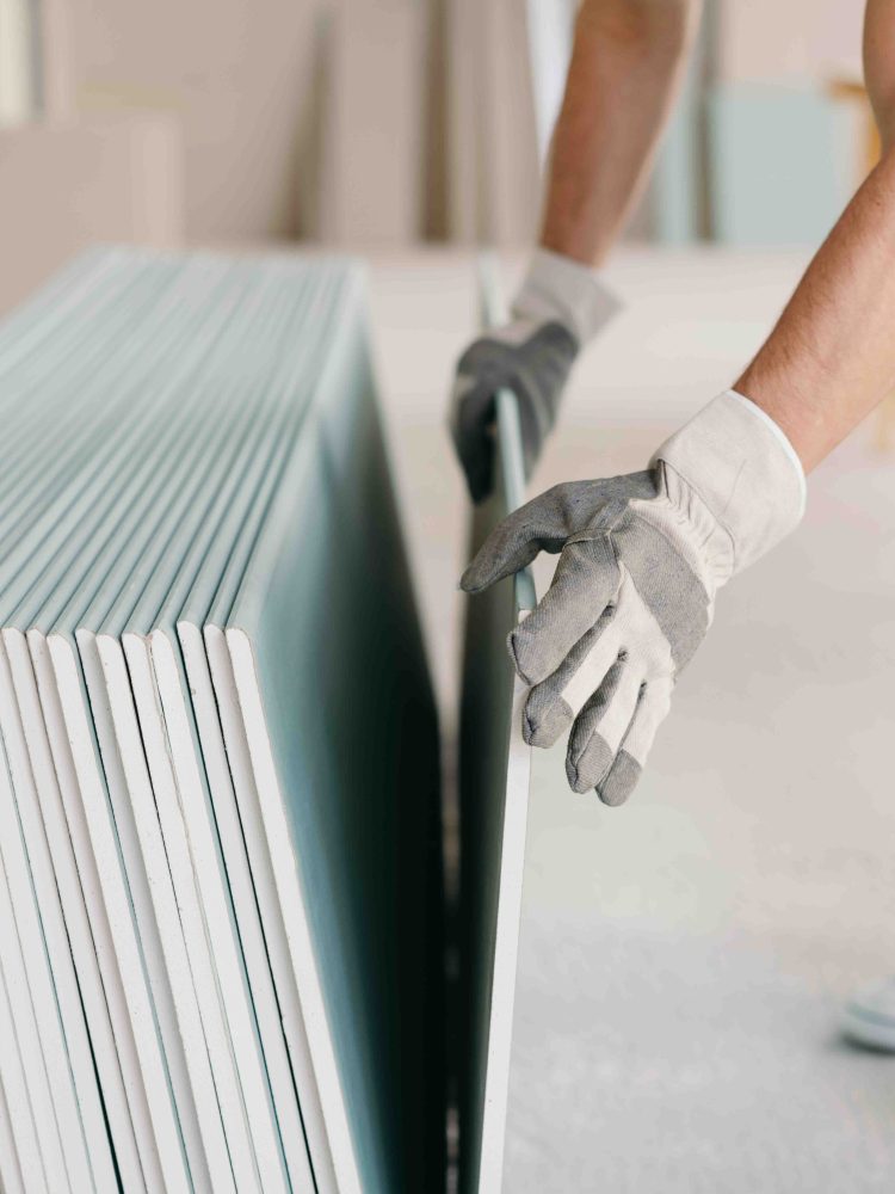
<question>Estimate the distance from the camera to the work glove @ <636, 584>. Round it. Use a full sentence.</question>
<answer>The work glove @ <636, 584> sits 1.3 metres from the camera.</answer>
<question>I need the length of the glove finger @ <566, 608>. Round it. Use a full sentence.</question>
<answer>The estimate for the length of the glove finger @ <566, 608> is 0.1 metres.</answer>
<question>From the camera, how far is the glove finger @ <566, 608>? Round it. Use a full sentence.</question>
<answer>The depth of the glove finger @ <566, 608> is 1.2 metres.</answer>
